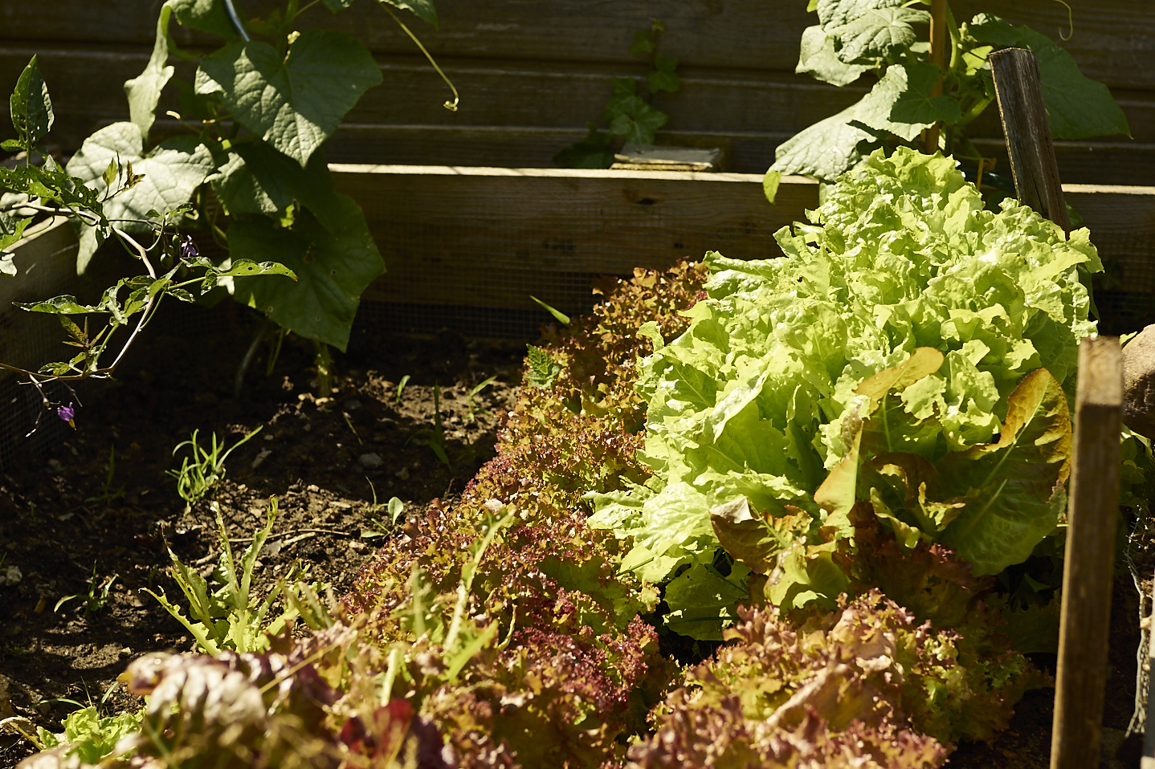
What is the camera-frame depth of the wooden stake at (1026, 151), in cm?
262.9
